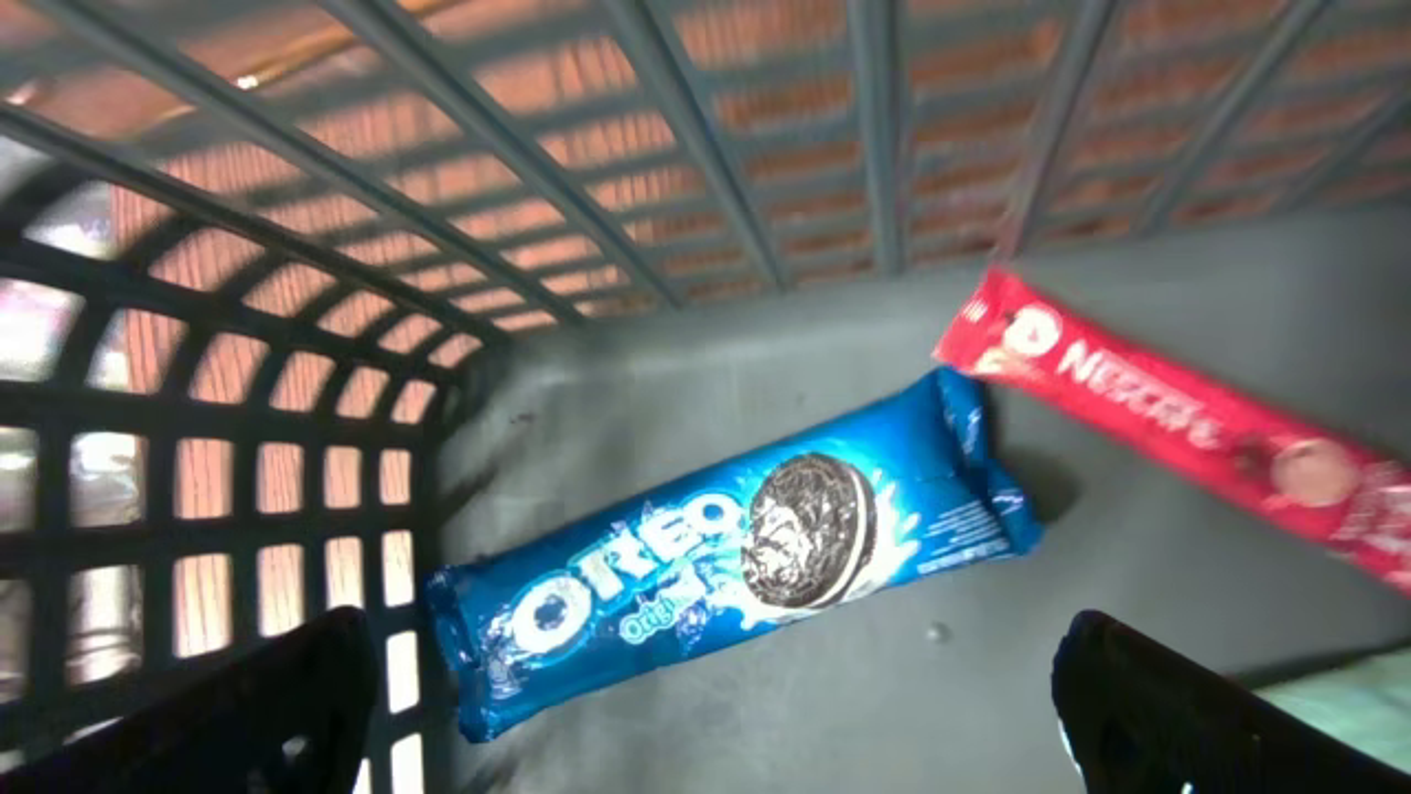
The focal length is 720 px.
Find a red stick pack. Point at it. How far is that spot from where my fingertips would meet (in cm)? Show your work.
Where the fingertips would meet: pixel (702, 651), depth ≈ 9.5 cm
Red stick pack: pixel (1301, 475), depth ≈ 19.9 cm
Ahead = object depth - fingertip depth = 19.9 - 9.5 = 10.4 cm
Right of the fingertips ≈ 16.7 cm
Down from the fingertips ≈ -1.2 cm
Distance = √(ahead² + right² + down²) = √(10.4² + 16.7² + (-1.2)²) = 19.7 cm
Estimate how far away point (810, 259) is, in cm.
21.0
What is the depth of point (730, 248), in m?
0.199
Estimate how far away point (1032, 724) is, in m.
0.216
